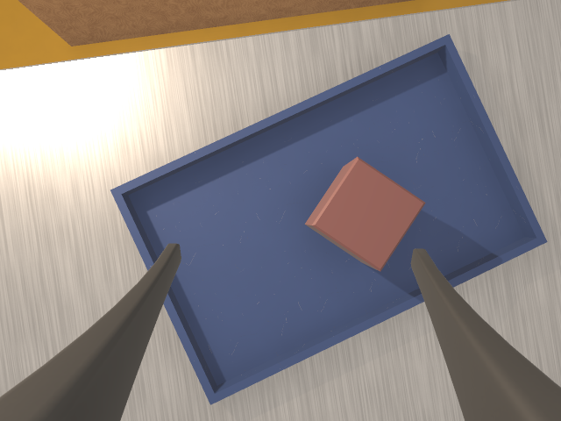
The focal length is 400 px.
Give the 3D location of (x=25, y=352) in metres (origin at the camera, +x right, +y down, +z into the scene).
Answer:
(-0.199, 0.111, 0.311)

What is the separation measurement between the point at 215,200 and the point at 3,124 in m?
0.177

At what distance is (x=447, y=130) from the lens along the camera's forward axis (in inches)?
12.62

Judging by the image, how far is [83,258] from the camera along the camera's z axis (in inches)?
12.34

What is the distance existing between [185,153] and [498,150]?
24.4cm

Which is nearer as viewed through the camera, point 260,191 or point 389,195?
point 389,195

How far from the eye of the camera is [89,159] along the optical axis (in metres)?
0.315

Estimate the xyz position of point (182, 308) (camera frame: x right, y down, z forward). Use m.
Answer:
(-0.077, 0.077, 0.312)

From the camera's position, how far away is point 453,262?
319mm

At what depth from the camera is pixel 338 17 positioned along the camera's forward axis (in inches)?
40.60

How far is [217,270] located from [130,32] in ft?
2.927

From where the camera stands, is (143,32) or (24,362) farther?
(143,32)

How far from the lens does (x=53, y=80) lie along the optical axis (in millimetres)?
315

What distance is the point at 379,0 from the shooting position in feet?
3.317

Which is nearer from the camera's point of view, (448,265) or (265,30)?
(448,265)

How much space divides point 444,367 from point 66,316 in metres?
0.303

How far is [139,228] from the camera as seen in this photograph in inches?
11.94
